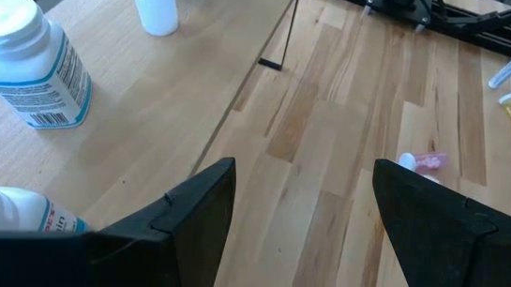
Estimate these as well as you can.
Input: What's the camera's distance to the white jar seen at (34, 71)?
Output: 17.9 cm
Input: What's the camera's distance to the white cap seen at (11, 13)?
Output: 16.8 cm
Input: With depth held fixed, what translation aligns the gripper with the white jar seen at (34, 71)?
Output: left 15.9 cm and up 2.2 cm
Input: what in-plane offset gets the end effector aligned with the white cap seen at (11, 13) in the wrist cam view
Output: left 16.2 cm and up 5.4 cm
